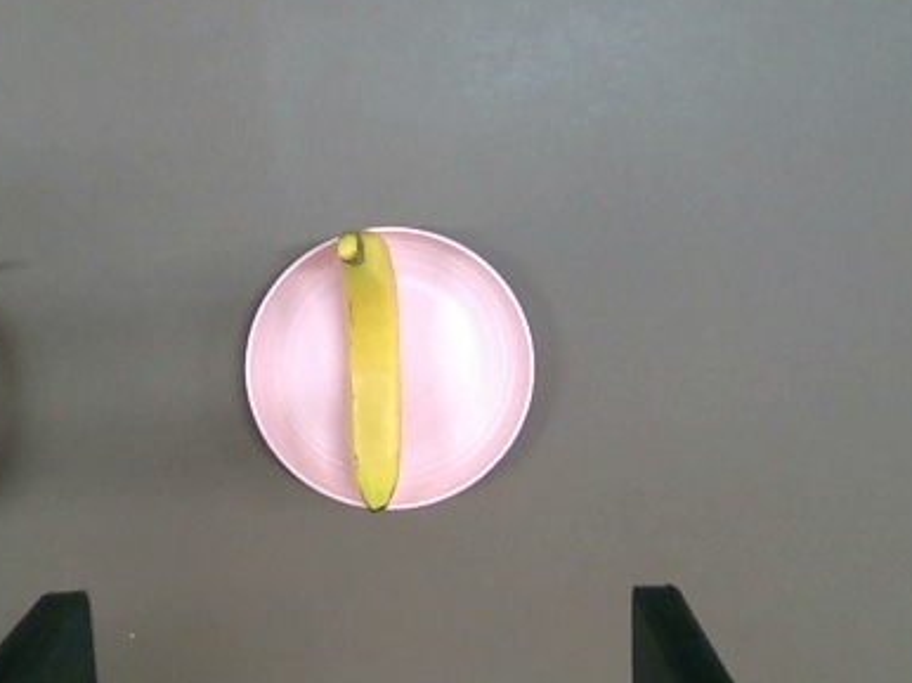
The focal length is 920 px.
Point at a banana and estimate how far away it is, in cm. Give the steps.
Location: (372, 376)
Edge pixels: (365, 231), (383, 510)
Span in pixels = √((383 - 365)² + (510 - 231)²) = 280 px
Actual span ≈ 19.1 cm
Distance from the camera = focal length × actual span / span in pixels = 920 × 19.1 / 280 = 62.8 cm
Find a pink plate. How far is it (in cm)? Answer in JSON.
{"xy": [466, 376], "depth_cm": 64.4}
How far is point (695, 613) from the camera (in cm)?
68.0
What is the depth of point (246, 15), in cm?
61.4
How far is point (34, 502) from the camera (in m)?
0.654
